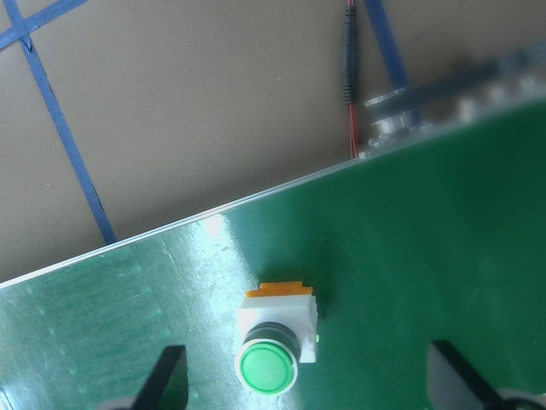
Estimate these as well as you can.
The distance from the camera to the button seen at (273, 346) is 185 mm.
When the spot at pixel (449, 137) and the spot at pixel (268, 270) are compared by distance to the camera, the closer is the spot at pixel (449, 137).
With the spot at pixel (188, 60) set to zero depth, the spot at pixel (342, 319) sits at -52 mm.
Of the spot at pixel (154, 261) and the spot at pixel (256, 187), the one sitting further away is the spot at pixel (256, 187).
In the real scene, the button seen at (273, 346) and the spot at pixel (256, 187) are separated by 128 mm, point to point.
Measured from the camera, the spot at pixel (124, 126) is 294 mm away.
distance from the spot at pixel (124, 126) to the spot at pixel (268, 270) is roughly 159 mm
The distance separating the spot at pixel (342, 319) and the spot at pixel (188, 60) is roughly 201 mm.
